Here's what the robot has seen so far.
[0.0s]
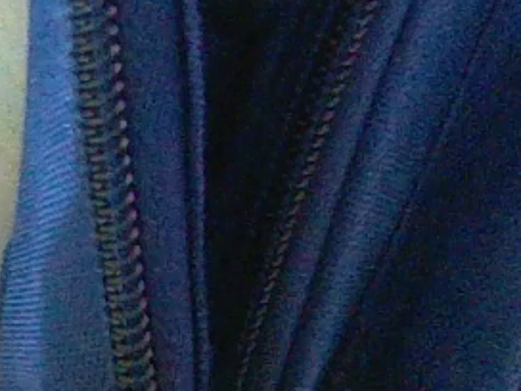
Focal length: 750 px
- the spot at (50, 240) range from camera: 9.5 cm
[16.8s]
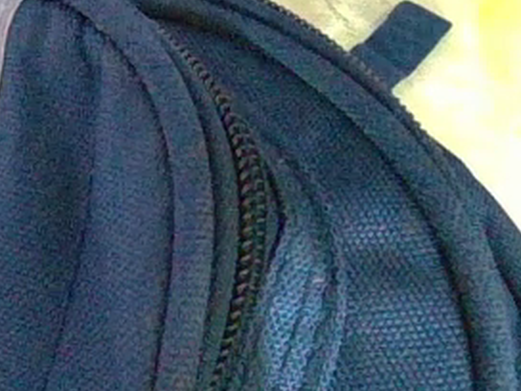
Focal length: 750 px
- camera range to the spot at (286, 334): 9.2 cm
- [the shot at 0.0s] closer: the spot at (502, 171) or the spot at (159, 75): the spot at (159, 75)
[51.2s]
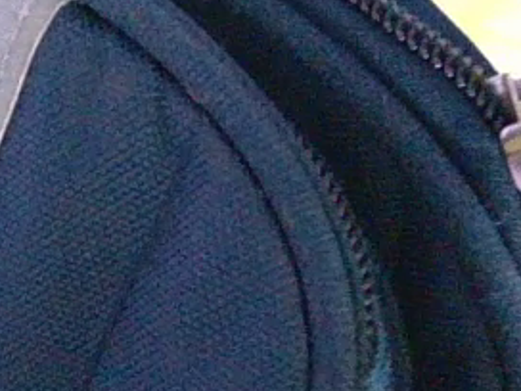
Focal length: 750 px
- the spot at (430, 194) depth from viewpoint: 8.2 cm
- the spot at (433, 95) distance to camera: 8.3 cm
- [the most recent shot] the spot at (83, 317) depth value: 8.0 cm
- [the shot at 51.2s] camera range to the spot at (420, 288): 8.5 cm
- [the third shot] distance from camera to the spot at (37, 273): 8.0 cm
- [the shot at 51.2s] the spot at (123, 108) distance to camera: 7.8 cm
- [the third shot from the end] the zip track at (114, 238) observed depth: 7.0 cm
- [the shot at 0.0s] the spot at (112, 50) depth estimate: 6.8 cm
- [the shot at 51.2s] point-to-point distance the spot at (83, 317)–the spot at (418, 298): 3.7 cm
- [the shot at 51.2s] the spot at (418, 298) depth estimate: 8.6 cm
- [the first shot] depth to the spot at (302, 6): 10.1 cm
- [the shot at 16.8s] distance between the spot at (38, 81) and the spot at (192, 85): 3.2 cm
